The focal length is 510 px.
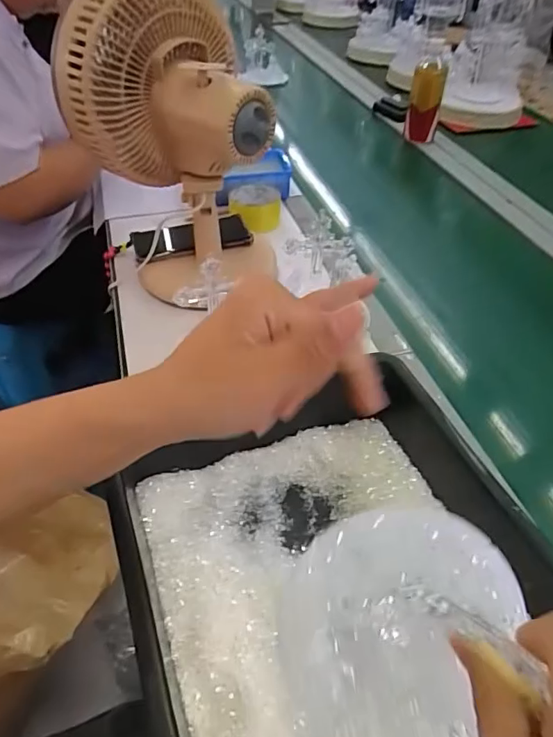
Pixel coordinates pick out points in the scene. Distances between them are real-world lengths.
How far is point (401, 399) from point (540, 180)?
1.051 meters

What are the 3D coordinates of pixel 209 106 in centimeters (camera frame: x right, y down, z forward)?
(-7.0, -27.4, 53.4)

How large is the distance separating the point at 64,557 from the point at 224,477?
55.2 cm

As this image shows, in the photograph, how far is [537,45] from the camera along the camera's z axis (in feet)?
4.780

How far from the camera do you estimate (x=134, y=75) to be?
555mm

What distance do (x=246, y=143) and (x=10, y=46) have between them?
1.640 ft

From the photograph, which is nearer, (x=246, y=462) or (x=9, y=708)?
(x=246, y=462)

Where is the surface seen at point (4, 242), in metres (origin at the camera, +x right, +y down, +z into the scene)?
(-0.469, -0.218, 0.883)

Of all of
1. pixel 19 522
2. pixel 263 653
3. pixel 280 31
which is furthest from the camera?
pixel 280 31

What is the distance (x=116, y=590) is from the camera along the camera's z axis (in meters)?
0.826

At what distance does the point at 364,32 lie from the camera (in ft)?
4.704

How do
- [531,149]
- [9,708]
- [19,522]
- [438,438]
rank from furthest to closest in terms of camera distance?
1. [531,149]
2. [19,522]
3. [9,708]
4. [438,438]

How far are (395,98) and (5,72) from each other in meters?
0.852

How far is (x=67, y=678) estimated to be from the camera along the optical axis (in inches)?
31.08

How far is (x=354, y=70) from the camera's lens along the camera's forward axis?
1.496 m

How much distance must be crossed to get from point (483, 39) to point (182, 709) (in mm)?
1309

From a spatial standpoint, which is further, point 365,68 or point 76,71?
point 365,68

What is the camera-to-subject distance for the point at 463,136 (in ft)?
3.913

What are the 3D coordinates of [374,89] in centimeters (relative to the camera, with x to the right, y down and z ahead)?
(28.6, -81.8, 150.1)

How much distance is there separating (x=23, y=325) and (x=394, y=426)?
84.8 centimetres

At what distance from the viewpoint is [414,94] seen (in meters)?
1.007

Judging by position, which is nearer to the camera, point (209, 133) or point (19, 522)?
point (209, 133)

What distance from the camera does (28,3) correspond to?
86.1cm
